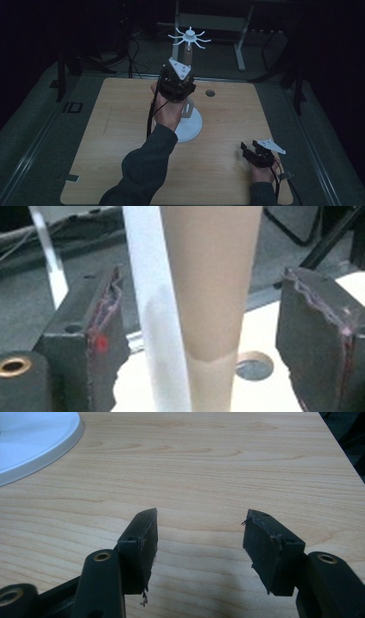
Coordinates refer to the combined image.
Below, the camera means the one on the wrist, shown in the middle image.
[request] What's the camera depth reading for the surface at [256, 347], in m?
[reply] 0.51 metres
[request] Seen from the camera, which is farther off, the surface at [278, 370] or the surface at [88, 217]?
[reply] the surface at [88, 217]
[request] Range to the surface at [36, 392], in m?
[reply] 0.06 metres
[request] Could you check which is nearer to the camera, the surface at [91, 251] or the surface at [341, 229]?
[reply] the surface at [341, 229]
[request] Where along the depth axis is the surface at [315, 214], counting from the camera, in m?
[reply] 2.14 metres
